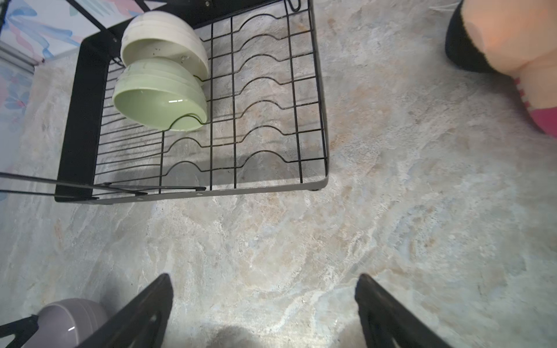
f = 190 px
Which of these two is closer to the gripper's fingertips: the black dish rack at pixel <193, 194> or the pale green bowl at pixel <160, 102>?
the black dish rack
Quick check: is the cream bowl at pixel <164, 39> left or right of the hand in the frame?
left
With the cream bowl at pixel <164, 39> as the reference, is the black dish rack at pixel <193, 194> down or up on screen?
down
